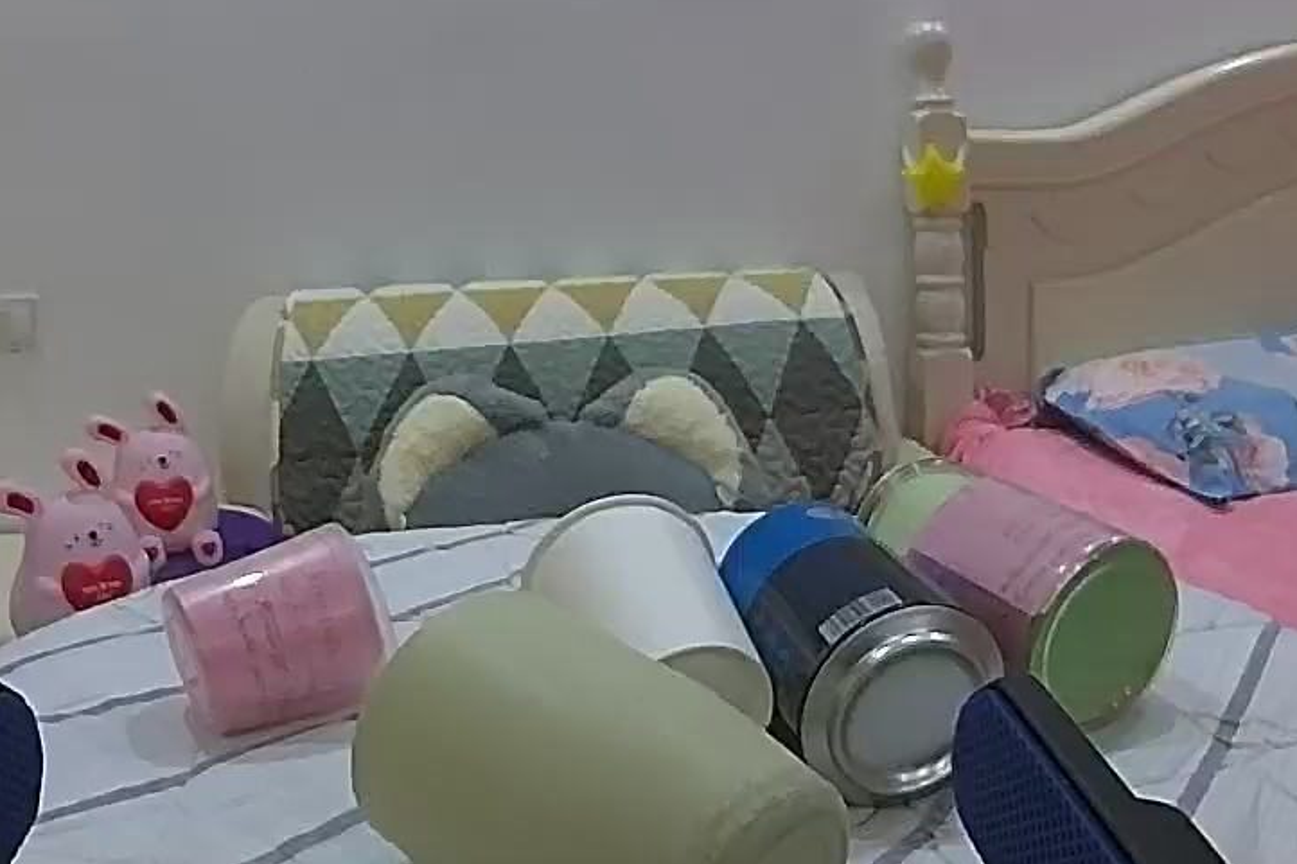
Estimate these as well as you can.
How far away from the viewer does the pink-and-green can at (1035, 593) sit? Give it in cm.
31.5 cm.
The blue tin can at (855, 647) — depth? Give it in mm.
286 mm.
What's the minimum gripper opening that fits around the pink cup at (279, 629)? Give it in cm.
7.5 cm.
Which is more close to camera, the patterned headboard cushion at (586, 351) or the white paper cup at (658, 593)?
The white paper cup.
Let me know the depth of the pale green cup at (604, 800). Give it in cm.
21.5 cm.
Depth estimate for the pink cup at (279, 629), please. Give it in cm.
35.5 cm.
